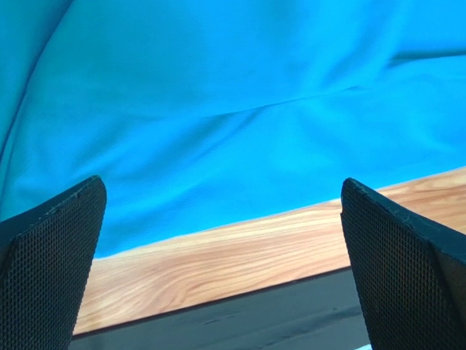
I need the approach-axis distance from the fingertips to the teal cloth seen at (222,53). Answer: Roughly 7.9 cm.
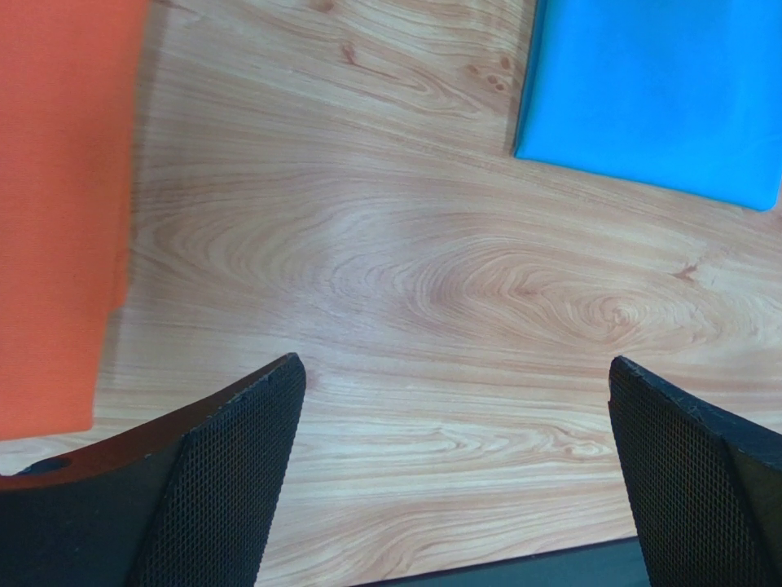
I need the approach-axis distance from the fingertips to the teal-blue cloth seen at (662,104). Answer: Roughly 18.7 cm.
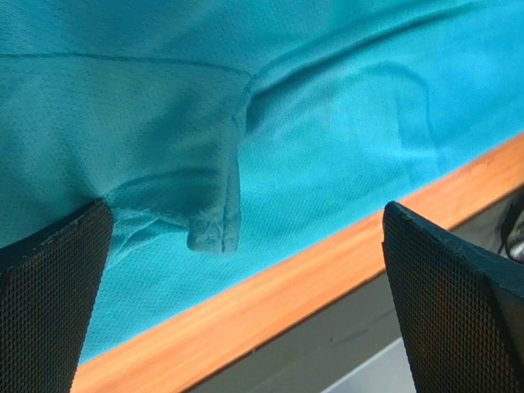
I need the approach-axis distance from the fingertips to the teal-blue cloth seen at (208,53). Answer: Roughly 3.3 cm.
